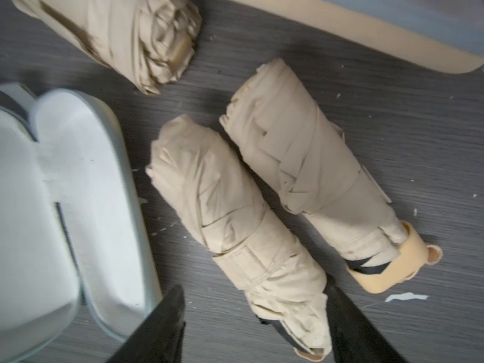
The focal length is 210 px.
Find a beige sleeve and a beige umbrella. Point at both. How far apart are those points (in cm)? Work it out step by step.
Beige sleeve: at (201, 180), depth ≈ 12.3 cm
Beige umbrella: at (295, 150), depth ≈ 11.9 cm
Difference across the image ≈ 5.5 cm
Depth difference = 12.3 − 11.9 = 0.4 cm
Straight-line distance = √(difference across the image² + depth difference²) = √(5.5² + 0.4²) = 5.5 cm
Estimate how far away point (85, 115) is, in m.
0.147
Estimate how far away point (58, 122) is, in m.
0.157
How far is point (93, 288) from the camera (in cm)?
19.5
